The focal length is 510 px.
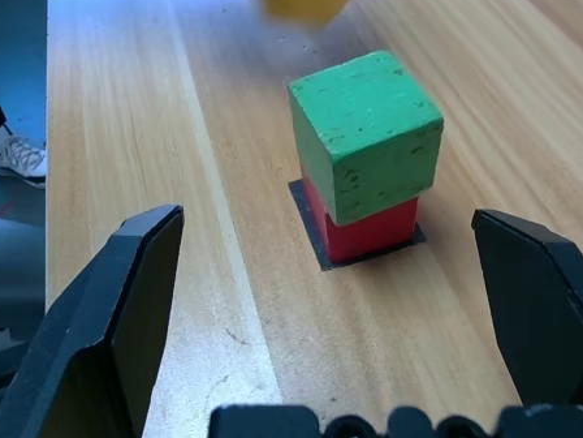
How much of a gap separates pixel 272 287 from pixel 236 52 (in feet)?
0.575

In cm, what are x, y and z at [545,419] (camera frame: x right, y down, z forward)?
(3.0, 2.4, 6.2)

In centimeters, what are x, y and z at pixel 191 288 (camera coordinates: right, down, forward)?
(-4.5, 3.1, 23.4)

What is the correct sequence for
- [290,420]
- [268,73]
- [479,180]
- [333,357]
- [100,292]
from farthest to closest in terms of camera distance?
[268,73] > [479,180] > [333,357] > [100,292] > [290,420]

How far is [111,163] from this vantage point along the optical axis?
0.939 ft

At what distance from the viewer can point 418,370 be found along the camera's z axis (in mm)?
199

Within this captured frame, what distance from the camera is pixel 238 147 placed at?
281mm

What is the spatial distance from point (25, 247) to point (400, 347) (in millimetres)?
349

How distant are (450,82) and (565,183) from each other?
87mm

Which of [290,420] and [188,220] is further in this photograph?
[188,220]

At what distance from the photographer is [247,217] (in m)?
0.254

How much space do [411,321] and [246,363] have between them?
0.227ft

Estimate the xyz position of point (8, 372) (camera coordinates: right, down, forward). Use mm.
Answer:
(-467, 252, 846)

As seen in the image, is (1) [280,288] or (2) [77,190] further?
(2) [77,190]

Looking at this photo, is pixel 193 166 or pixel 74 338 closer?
pixel 74 338

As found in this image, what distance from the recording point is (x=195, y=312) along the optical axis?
0.227m

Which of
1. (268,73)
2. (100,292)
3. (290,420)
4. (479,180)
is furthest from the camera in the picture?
(268,73)

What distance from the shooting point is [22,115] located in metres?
1.464

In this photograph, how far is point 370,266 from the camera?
0.229 metres

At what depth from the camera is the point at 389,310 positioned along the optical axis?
21.5 centimetres

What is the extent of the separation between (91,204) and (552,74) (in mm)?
262

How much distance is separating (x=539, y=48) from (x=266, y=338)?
23.0 cm

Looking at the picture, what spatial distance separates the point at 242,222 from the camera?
0.252m
